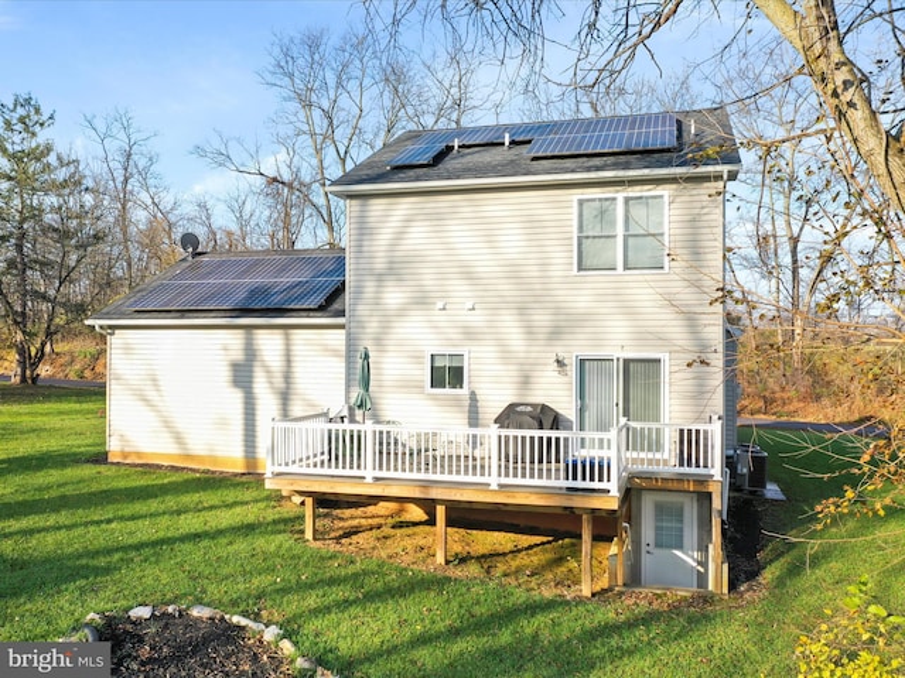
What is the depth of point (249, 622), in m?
6.281
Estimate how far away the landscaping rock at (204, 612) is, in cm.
643.0
